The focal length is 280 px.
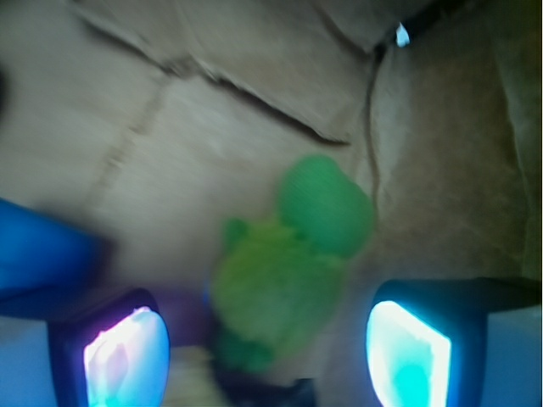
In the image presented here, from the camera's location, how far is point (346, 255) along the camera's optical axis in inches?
3.53

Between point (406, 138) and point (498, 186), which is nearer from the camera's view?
point (498, 186)

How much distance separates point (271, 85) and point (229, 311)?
8.9 centimetres

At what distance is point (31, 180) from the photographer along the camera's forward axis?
3.61 inches

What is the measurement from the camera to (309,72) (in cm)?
12.4

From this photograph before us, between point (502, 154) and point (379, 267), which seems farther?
point (379, 267)

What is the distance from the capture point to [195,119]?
10.9 cm

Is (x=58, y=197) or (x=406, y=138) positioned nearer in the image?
(x=58, y=197)

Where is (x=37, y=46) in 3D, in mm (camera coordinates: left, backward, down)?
(83, -96, -61)

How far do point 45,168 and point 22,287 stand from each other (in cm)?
4.9

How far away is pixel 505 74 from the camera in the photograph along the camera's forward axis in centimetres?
7.7

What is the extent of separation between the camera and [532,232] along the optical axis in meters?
0.073

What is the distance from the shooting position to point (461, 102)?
0.096m

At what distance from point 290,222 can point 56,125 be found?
9.0 cm

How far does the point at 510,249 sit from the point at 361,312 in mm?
59

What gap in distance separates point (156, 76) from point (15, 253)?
0.258 feet

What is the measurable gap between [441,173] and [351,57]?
7.1cm

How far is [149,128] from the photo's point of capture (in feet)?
0.343

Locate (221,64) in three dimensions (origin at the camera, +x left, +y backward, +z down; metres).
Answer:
(0.015, -0.113, -0.059)

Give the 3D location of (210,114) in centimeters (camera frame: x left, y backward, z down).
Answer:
(1.9, -11.1, -3.7)

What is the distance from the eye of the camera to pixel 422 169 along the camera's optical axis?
0.111m
